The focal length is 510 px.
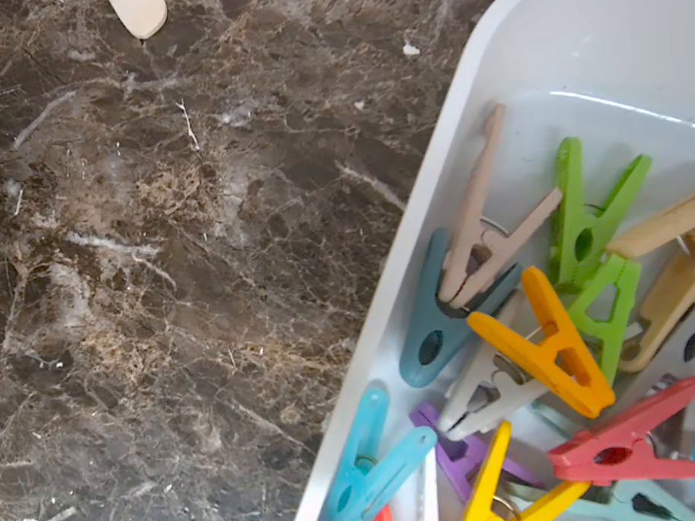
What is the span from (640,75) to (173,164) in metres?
0.18

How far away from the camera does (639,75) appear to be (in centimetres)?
22.6

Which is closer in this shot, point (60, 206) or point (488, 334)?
point (488, 334)

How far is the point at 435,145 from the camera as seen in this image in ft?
0.56

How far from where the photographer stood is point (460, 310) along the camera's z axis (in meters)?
0.22

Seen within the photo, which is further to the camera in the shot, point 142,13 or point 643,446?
point 142,13

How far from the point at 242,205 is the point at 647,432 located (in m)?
0.17

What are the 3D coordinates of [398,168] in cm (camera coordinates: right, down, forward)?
(1.9, -3.7, 23.8)

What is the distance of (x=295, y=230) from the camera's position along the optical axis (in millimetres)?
231

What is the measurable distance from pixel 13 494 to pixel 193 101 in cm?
19.4

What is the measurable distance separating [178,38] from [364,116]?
0.320 feet

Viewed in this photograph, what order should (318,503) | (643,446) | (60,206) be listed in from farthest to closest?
1. (60,206)
2. (643,446)
3. (318,503)

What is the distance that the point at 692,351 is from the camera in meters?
0.22

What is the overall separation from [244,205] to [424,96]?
9.0 centimetres

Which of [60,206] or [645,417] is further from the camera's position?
[60,206]

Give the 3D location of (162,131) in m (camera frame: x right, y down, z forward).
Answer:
(-0.089, -0.058, 0.235)

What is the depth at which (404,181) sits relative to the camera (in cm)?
23.7

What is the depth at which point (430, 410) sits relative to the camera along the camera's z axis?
0.21m

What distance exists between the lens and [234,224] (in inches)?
9.03

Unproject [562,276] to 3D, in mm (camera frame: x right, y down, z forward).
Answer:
(76, 6, 219)

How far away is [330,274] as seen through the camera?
0.749 ft

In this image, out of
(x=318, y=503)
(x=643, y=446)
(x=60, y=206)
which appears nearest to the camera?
(x=318, y=503)

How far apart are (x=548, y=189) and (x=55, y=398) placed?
9.06 inches
